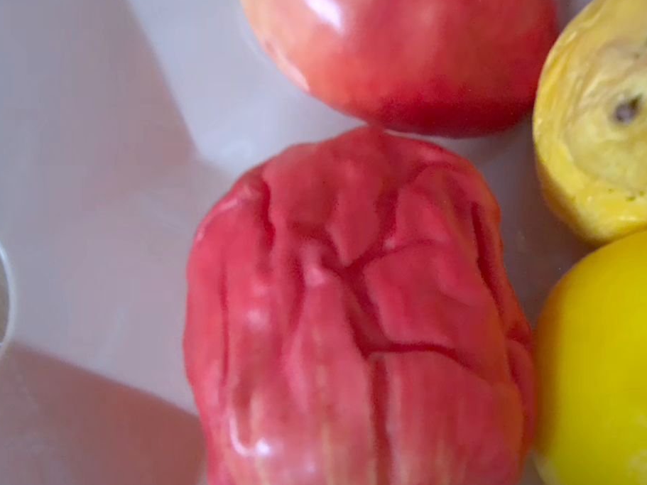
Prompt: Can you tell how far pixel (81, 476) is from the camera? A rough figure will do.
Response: Around 11 cm

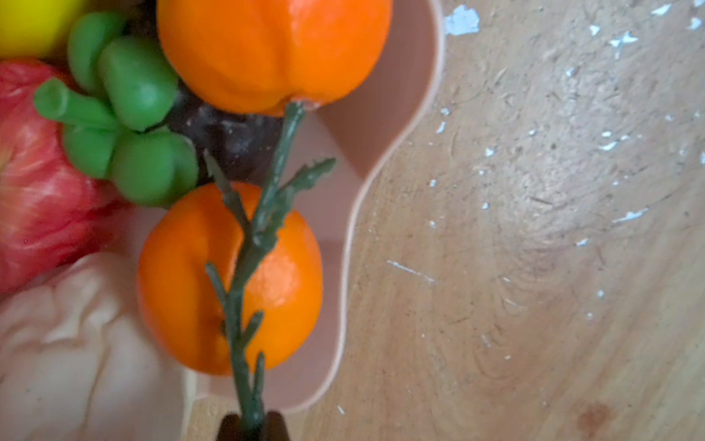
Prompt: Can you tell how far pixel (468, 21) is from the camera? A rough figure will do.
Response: Around 17 cm

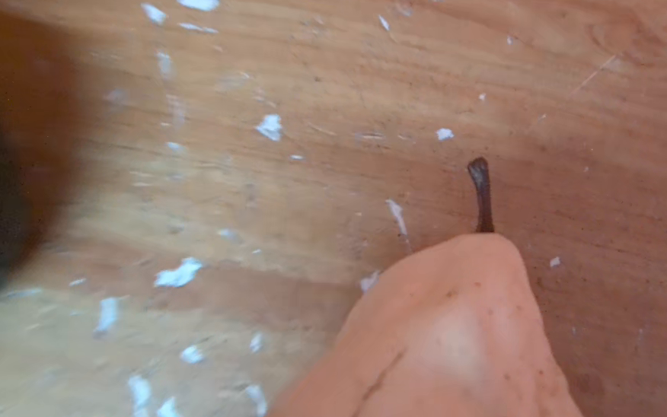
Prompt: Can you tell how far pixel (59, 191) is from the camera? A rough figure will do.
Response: Around 16 cm

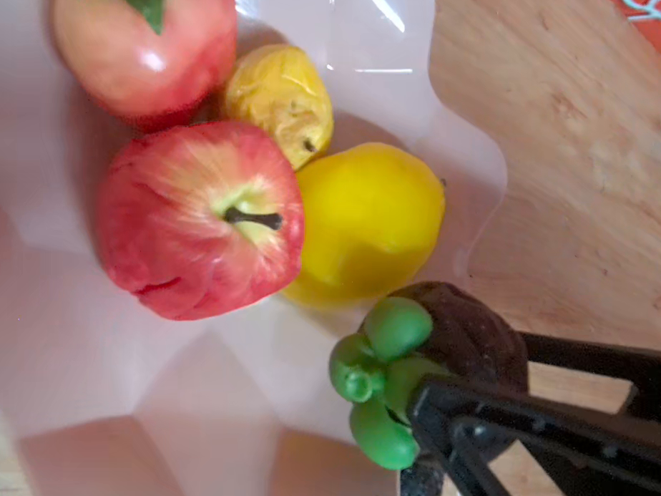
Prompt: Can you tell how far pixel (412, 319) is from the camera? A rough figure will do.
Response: Around 17 cm

